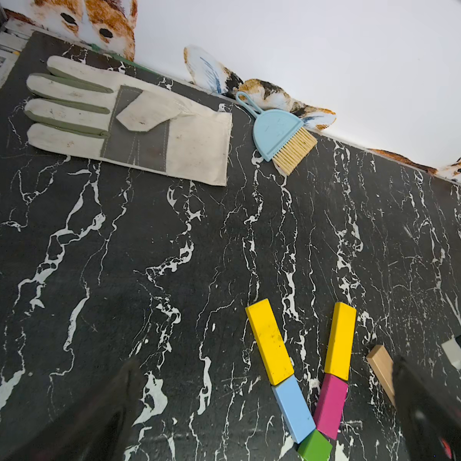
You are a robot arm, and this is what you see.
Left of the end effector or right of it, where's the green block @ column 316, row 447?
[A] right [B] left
[A] right

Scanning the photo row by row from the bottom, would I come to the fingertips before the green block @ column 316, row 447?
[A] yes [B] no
[B] no

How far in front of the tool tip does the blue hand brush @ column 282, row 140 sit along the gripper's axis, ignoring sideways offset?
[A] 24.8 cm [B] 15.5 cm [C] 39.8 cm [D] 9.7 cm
[C] 39.8 cm

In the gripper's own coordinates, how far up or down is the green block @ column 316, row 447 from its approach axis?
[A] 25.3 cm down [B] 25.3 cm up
[A] 25.3 cm down

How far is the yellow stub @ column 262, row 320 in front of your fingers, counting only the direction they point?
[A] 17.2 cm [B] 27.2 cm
[A] 17.2 cm

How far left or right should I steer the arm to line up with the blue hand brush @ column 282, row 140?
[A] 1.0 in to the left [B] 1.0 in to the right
[B] 1.0 in to the right

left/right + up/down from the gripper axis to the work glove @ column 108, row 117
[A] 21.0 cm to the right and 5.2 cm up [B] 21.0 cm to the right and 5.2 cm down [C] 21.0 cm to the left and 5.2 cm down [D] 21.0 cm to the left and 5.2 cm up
[D] 21.0 cm to the left and 5.2 cm up

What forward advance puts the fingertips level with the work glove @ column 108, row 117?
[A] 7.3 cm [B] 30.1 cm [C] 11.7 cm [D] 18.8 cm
[B] 30.1 cm

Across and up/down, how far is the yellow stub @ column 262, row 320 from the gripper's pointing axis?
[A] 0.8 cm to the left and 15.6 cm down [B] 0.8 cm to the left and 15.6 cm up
[A] 0.8 cm to the left and 15.6 cm down

